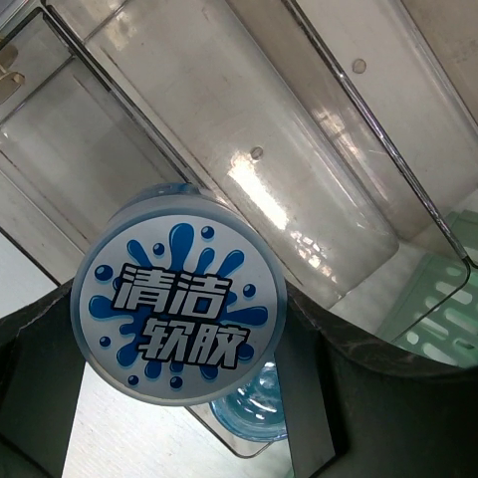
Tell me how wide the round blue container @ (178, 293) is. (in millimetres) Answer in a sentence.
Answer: The real width of the round blue container @ (178, 293) is roughly 62 mm.
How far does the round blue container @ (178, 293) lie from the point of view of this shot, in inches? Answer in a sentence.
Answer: The round blue container @ (178, 293) sits 4 in from the camera.
